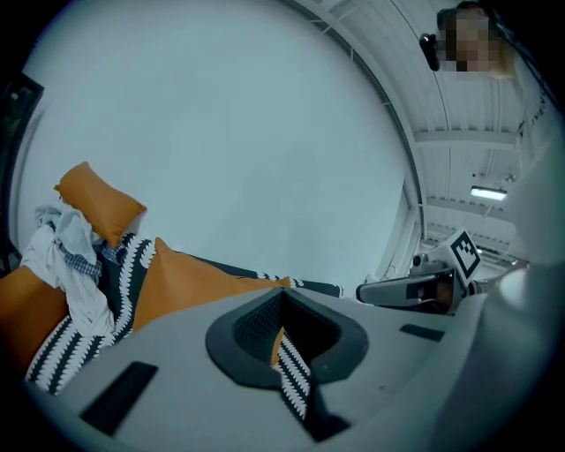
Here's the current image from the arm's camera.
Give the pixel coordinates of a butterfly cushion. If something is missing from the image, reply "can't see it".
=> can't see it
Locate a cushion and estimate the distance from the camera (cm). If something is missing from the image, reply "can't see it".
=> 194,282, 29.0 cm
